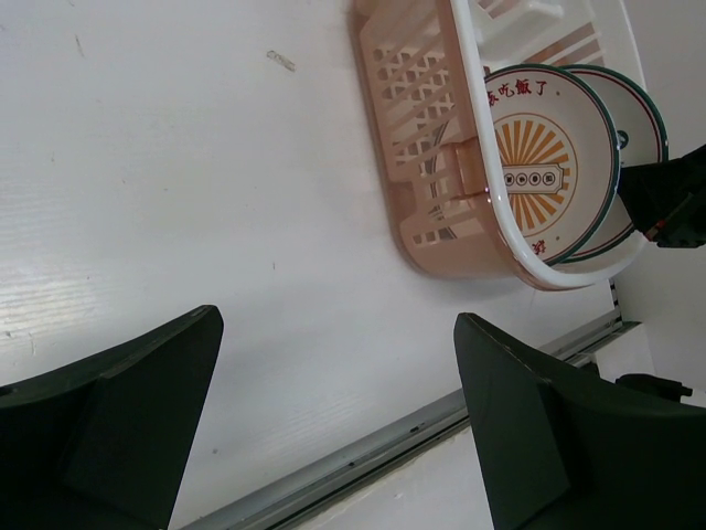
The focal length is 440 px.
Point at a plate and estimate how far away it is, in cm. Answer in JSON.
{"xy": [555, 131], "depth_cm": 40.0}
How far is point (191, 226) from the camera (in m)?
0.359
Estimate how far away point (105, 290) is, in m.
0.319
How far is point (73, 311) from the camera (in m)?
0.306
